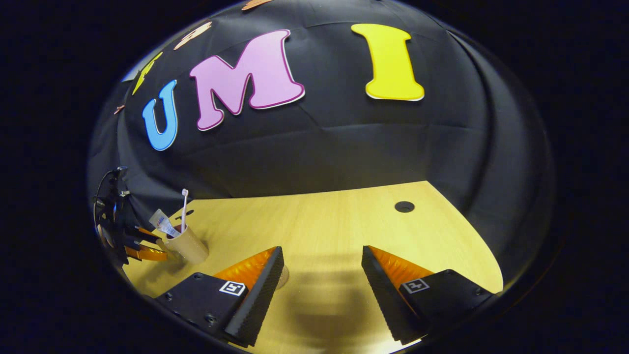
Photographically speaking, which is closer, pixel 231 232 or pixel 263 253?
pixel 263 253

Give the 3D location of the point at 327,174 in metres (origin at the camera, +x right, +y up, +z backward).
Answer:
(0.037, 0.026, -0.488)

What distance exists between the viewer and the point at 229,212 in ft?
1.655

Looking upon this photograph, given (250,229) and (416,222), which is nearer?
(416,222)

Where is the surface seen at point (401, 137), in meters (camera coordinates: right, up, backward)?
(0.240, 0.139, -0.385)

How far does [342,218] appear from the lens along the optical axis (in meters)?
0.384

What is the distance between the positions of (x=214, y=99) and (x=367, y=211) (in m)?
0.578

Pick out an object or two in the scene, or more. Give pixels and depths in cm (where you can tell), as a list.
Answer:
- coaster [283,278]
- cup [188,248]: 24.9 cm

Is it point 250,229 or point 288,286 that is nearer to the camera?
point 288,286

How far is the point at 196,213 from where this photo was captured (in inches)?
20.60

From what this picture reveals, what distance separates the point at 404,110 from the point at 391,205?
295 mm

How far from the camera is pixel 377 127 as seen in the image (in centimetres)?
37.9

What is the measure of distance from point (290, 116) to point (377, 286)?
42.8 cm

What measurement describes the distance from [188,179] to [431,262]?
90.1cm

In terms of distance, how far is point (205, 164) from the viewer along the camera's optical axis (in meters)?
0.505

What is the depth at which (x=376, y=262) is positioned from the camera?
105mm

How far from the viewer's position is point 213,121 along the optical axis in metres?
0.389

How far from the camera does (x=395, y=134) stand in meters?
0.383
